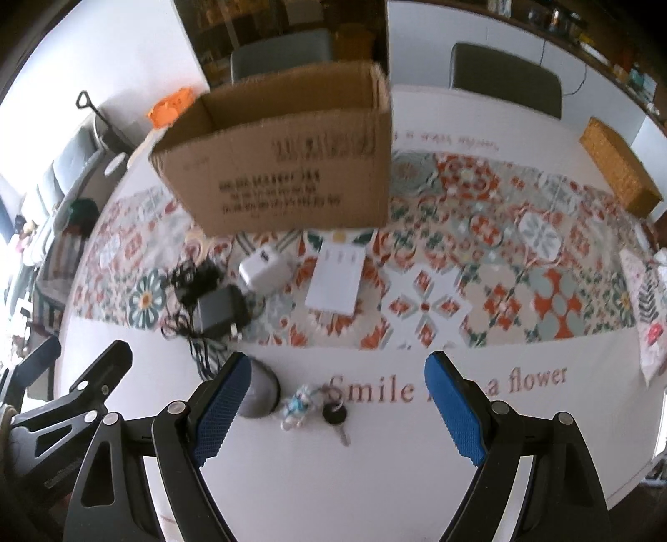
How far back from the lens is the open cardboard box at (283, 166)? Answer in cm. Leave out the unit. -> 20.3
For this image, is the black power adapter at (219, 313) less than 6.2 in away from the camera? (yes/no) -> No.
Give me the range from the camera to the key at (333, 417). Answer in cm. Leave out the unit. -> 21.5
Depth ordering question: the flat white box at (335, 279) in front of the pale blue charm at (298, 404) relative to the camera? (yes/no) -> No.
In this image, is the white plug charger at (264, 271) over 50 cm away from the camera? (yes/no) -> No.
